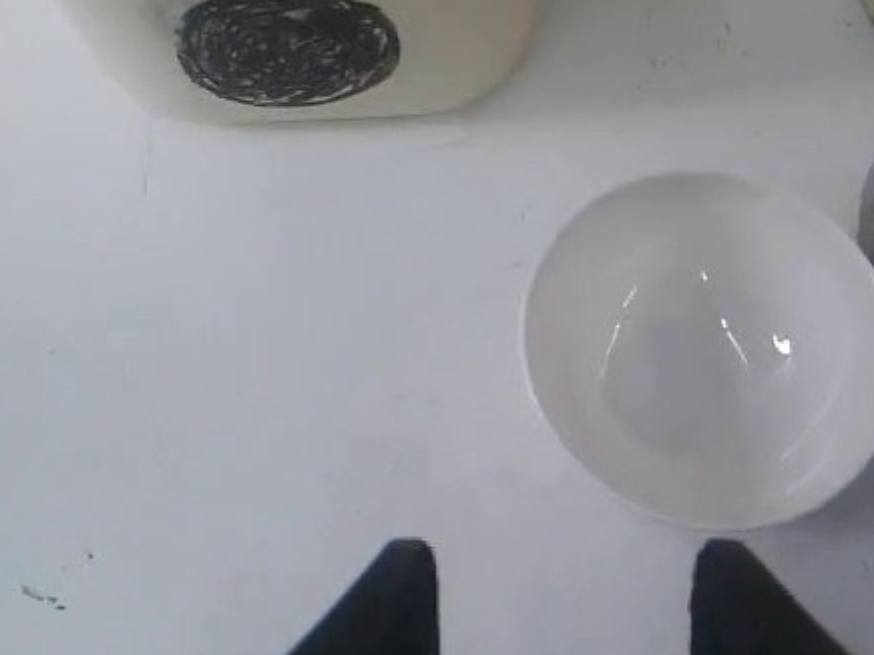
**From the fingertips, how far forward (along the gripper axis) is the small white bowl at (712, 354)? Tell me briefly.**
217 mm along the approach axis.

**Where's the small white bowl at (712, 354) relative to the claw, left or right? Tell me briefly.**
Easy: right.

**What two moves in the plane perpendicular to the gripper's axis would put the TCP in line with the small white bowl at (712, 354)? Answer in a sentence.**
It's 52 mm right and 50 mm down in the gripper's frame.

